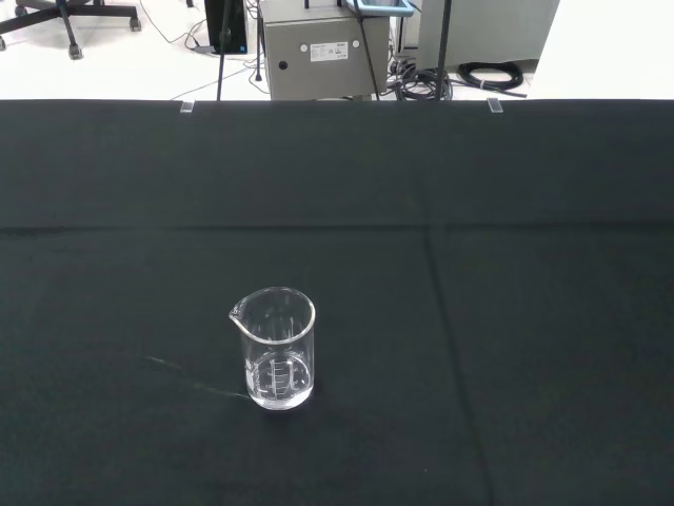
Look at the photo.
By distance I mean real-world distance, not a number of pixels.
Q: What is the direct line distance between point x=281, y=206 and point x=342, y=157?
A: approximately 0.143 m
Q: Taking depth into account, what's the distance between point x=314, y=358 and point x=626, y=187?
A: approximately 0.516 m
Q: Point x=342, y=157 — depth?
A: approximately 0.928 m
Q: I'd like the distance from the camera to point x=218, y=268.
A: approximately 0.743 m
